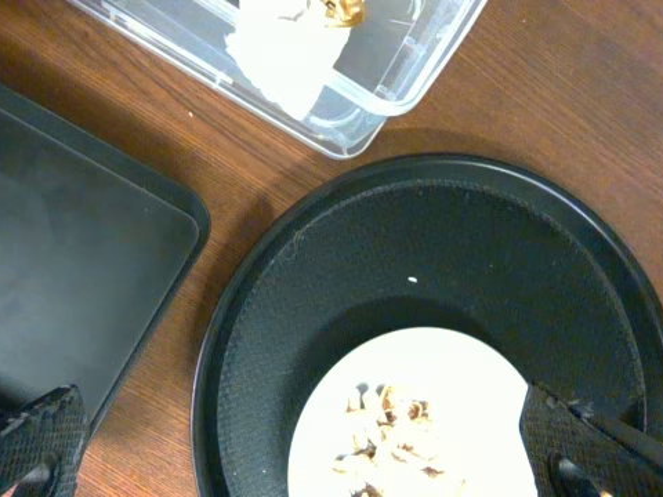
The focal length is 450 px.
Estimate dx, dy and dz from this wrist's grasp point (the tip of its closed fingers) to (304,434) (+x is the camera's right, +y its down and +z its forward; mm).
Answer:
(-12, 89, 202)

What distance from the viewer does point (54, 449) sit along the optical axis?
0.08 meters

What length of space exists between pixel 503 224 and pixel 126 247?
0.28m

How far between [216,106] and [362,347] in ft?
0.65

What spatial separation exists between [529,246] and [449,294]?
3.06 inches

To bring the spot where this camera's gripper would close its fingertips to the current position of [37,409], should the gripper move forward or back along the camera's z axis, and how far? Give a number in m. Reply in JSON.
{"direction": "back", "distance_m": 0.018}

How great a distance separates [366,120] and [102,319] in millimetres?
233

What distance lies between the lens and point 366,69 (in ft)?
1.12

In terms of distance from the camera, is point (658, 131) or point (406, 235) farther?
point (658, 131)

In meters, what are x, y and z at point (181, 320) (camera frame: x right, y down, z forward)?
(-0.102, 0.049, 0.301)

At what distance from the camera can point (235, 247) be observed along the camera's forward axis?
1.029 ft

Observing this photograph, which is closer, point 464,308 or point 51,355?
point 51,355

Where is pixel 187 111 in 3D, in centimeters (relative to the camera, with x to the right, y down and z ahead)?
(-10.3, -9.8, 31.5)

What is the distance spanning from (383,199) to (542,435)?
0.842 feet

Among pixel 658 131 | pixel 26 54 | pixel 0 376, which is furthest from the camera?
pixel 658 131

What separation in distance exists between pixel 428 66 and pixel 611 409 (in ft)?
0.99

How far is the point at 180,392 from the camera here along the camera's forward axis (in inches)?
11.65

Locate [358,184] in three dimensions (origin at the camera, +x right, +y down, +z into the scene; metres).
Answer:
(0.019, -0.046, 0.326)

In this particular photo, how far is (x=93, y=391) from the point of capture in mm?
283

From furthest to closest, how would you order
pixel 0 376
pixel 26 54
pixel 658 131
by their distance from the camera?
pixel 658 131 → pixel 26 54 → pixel 0 376

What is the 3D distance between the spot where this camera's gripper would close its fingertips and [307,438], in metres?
0.22

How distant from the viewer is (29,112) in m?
0.28

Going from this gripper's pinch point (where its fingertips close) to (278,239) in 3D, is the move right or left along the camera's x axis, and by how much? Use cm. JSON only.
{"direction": "left", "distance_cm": 3.1}

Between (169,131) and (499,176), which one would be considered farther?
(499,176)

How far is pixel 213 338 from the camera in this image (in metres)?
0.29

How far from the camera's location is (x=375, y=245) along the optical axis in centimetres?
33.2

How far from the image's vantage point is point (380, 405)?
1.030ft
